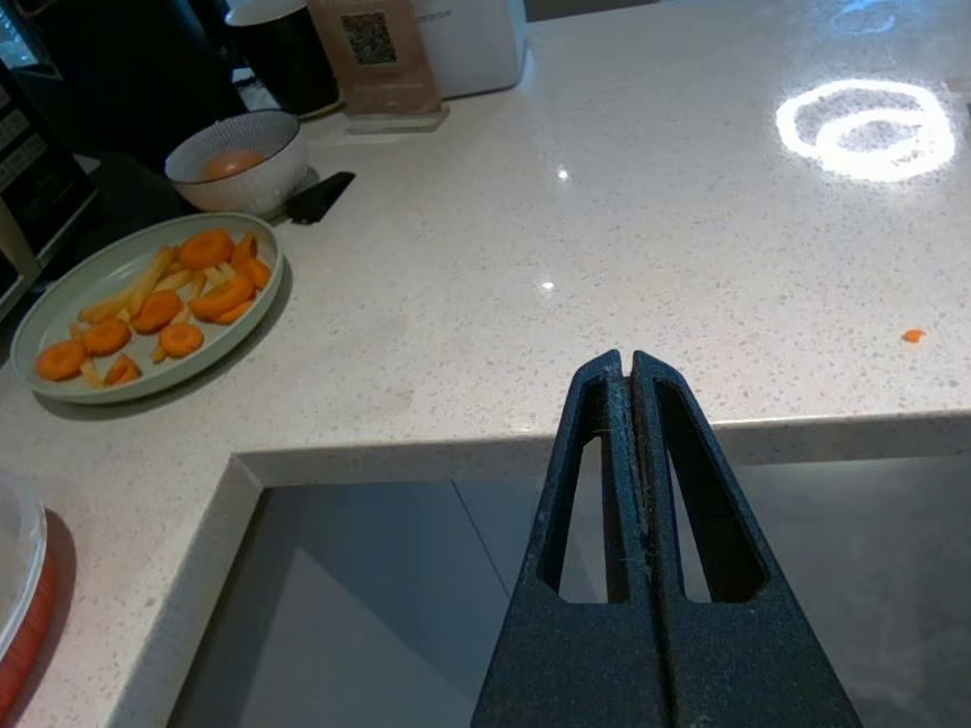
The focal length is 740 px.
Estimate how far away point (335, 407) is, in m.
0.451
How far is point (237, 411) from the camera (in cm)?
46.3
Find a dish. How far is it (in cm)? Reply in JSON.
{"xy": [84, 291], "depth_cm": 55.8}
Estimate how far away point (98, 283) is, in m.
0.563
